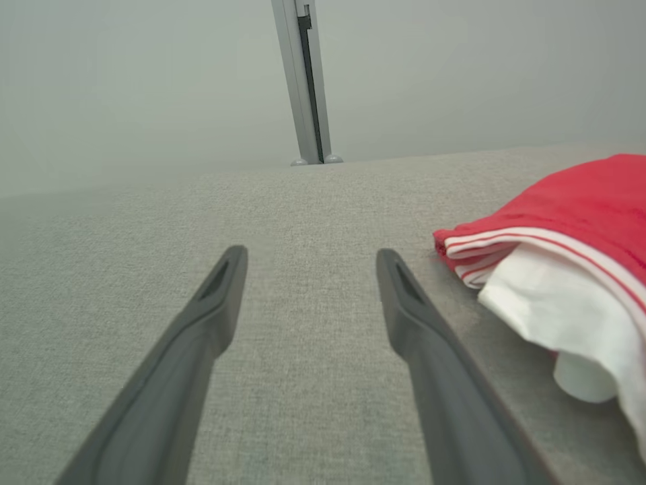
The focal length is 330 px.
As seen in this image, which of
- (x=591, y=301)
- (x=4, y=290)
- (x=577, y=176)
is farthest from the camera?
(x=4, y=290)

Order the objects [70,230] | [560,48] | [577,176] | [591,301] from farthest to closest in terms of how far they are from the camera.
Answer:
[560,48], [70,230], [577,176], [591,301]

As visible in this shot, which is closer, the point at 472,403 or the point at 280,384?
the point at 472,403

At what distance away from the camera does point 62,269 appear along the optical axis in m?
0.261

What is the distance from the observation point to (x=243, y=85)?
1.962 ft

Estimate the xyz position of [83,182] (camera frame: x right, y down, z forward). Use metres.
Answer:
(-0.560, -0.141, 0.751)

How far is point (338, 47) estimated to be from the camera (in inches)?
21.62

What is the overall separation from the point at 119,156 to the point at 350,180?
0.618 m

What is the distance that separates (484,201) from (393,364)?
0.164 metres

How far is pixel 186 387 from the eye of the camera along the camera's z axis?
0.066 meters

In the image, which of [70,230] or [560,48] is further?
[560,48]

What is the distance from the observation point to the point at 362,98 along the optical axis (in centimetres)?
59.4

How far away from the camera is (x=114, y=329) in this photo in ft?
0.660

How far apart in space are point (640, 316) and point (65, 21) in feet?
2.720

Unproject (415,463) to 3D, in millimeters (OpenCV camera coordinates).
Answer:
(36, 87, 130)

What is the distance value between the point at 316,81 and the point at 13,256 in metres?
0.500

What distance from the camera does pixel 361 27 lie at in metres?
0.528

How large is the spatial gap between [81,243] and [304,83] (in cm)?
45.5

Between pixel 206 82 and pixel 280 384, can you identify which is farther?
pixel 206 82

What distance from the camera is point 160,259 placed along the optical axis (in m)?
0.251

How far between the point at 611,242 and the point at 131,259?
0.294 m

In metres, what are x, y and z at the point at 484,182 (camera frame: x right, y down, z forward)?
(0.139, -0.052, 0.289)

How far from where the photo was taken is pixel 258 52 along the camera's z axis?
1.849ft
